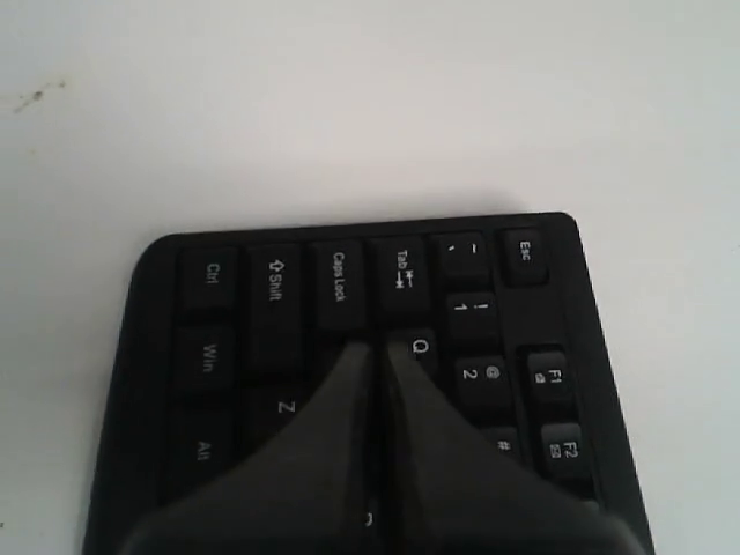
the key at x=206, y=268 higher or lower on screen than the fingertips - higher
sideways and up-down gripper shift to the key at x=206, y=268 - 50 mm left / 10 mm up
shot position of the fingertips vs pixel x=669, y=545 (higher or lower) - higher
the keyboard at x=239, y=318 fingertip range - 62 mm
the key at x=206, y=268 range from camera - 171 mm
